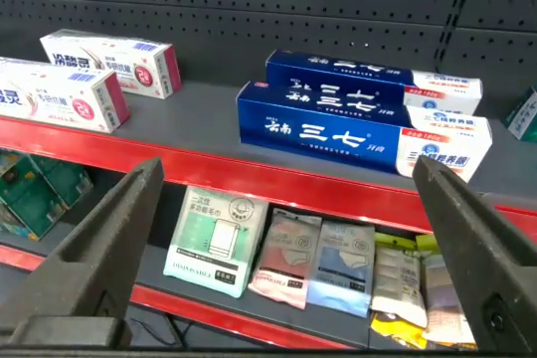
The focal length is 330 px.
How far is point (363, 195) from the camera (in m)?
0.323
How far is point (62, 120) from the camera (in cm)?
38.9
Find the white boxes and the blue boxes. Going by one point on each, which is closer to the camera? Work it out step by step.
White boxes: pixel (44, 91), depth ~ 36.6 cm
Blue boxes: pixel (362, 129), depth ~ 30.2 cm
Compare the depths: 30.2 < 36.6
Closer to the camera: blue boxes
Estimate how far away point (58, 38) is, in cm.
44.5
